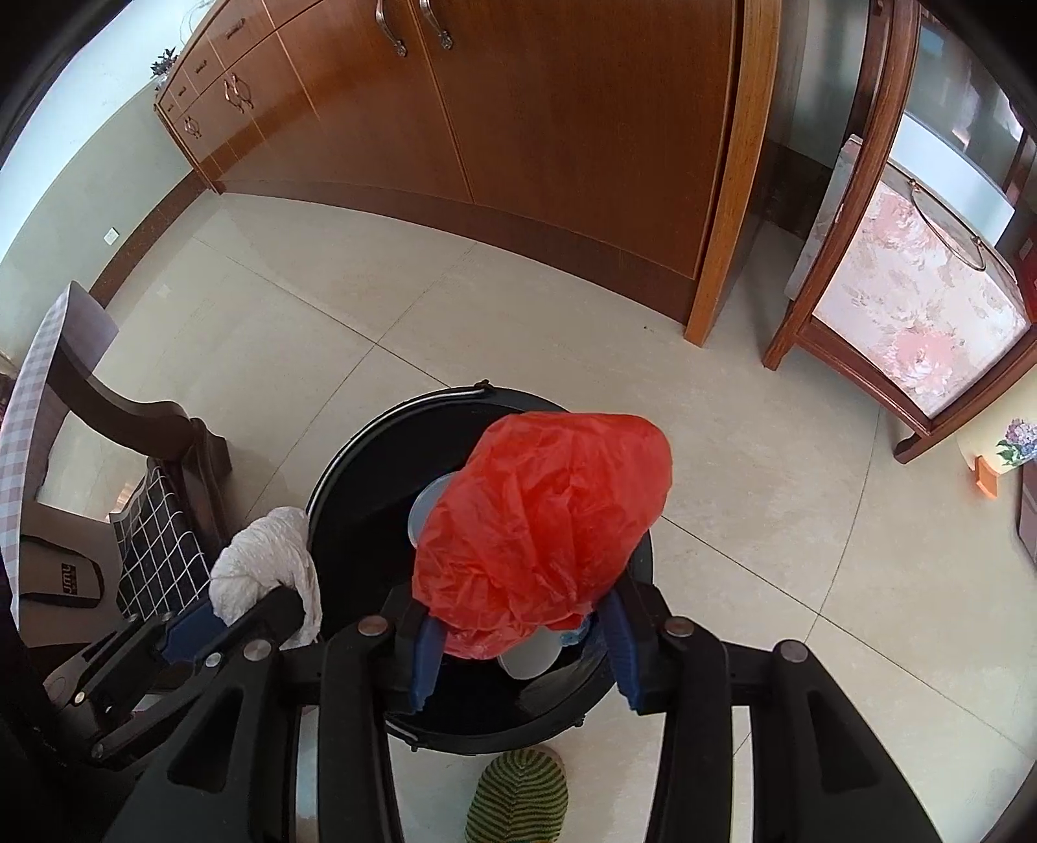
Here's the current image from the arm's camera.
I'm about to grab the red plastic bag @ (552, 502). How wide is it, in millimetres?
Something like 45 millimetres.
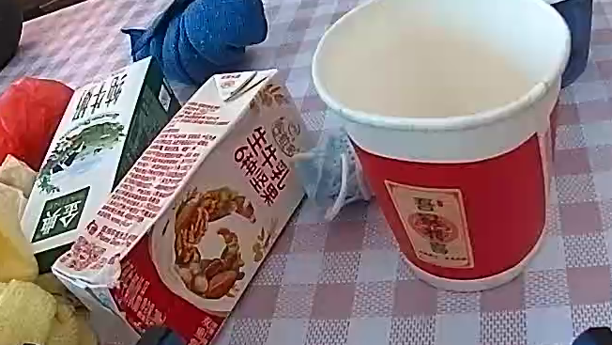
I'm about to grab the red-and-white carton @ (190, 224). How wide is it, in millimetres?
Something like 60 millimetres.
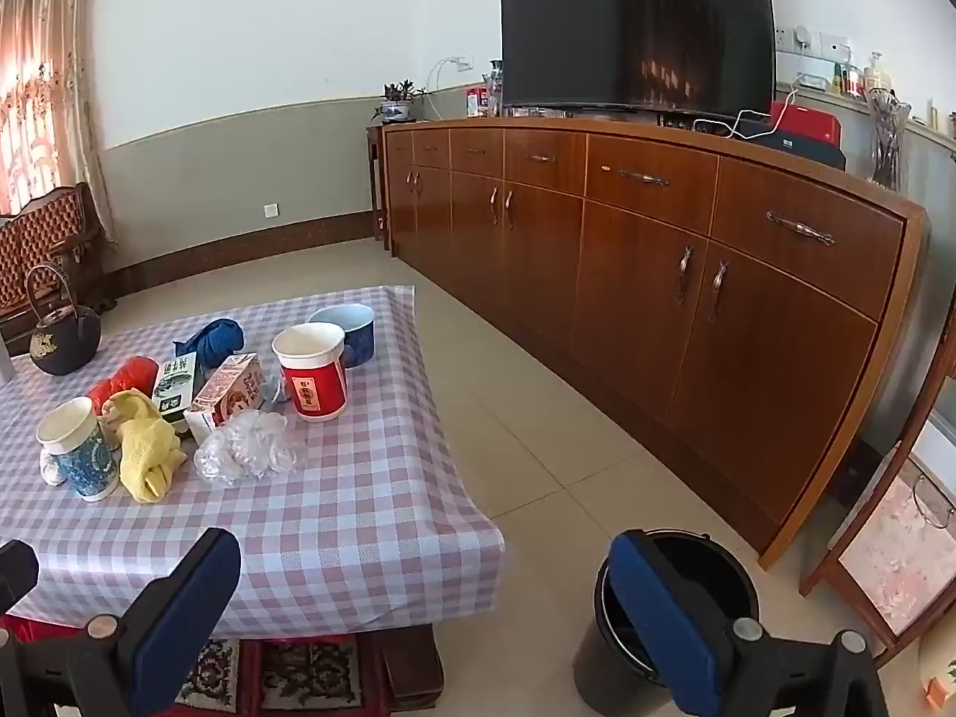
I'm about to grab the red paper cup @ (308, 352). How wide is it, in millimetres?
Something like 56 millimetres.
